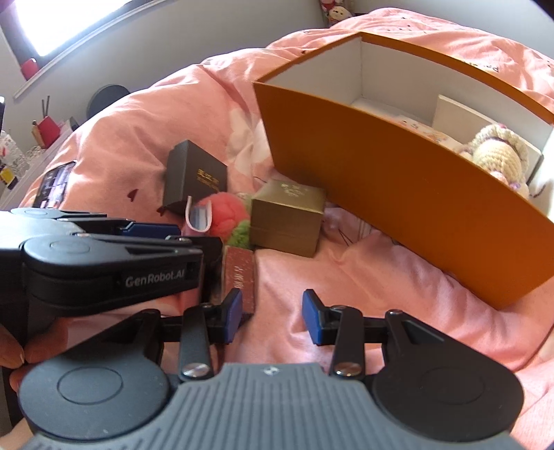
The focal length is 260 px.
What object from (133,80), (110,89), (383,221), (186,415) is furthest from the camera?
(133,80)

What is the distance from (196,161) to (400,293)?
239 millimetres

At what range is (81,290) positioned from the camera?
6.8 cm

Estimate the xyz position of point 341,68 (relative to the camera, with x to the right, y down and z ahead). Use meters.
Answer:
(0.093, -0.223, 0.290)

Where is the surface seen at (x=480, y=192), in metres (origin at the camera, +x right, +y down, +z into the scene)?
(0.130, -0.025, 0.123)

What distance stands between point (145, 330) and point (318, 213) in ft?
0.513

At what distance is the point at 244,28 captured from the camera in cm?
127.2

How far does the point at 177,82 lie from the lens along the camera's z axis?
0.355 meters

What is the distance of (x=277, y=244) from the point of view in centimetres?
22.2

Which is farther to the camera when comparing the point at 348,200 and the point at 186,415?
the point at 348,200

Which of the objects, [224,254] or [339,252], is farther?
[339,252]

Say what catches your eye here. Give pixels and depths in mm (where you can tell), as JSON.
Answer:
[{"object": "slim reddish-brown box", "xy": [239, 273], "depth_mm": 195}, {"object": "cream crocheted doll", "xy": [499, 155]}, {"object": "pink duvet", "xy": [364, 294], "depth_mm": 206}]

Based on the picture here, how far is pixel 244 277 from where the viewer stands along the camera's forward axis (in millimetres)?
196

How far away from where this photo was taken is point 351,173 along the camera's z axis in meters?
0.211

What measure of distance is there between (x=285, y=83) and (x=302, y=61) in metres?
0.036

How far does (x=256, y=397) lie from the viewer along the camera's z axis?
0.154 feet

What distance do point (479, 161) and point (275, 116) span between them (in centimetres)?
20.0

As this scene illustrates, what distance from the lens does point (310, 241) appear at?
21.3 centimetres
